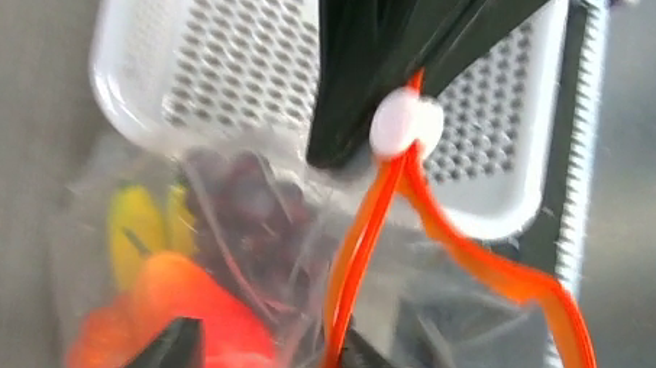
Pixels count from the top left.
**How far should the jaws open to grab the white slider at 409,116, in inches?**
It's about 0.7 inches across.

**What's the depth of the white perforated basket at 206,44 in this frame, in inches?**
It's 15.1 inches away.

